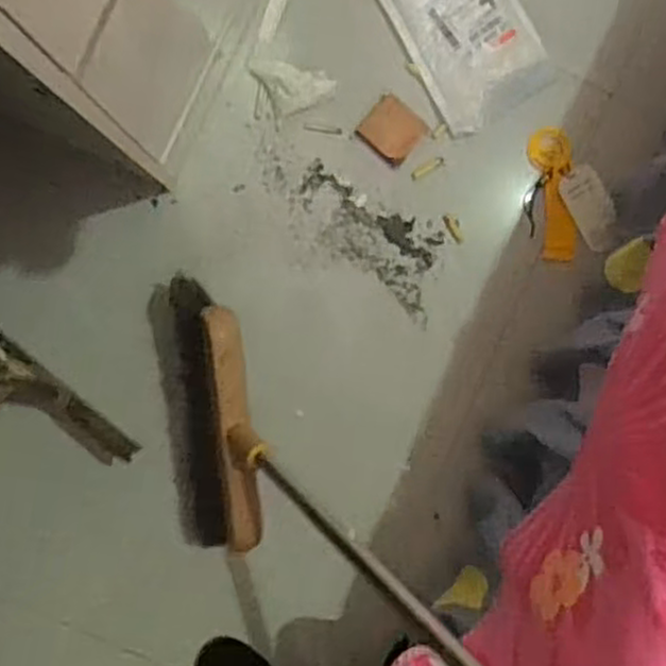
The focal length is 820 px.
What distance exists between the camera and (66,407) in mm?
809

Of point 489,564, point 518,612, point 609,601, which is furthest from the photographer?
point 489,564

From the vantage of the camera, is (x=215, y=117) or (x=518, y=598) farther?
(x=215, y=117)

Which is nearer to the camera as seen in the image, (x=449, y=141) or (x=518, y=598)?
(x=518, y=598)

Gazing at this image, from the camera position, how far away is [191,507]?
875 mm

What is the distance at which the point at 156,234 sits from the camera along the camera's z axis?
917 mm

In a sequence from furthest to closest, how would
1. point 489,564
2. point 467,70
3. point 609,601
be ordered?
point 467,70 > point 489,564 > point 609,601

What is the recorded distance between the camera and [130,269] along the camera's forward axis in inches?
36.32

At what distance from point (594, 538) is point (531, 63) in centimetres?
54.9

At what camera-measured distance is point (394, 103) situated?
0.908 metres

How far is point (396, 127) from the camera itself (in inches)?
35.81

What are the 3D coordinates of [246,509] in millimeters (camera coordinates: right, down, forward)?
(-83, 170, 790)

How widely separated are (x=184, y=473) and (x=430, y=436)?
27.7cm

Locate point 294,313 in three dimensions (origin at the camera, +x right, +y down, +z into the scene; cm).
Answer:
(-4.3, -2.2, 92.5)

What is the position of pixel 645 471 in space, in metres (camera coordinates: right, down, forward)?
(0.223, 0.098, 0.576)

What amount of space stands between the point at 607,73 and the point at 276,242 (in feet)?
1.387

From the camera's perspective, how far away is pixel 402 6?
901 mm

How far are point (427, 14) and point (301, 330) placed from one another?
1.236 ft

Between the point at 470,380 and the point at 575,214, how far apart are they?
0.225m

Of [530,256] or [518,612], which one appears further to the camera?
[530,256]

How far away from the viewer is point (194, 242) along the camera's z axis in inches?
36.06

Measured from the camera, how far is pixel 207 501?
850 millimetres

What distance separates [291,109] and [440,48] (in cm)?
17.9
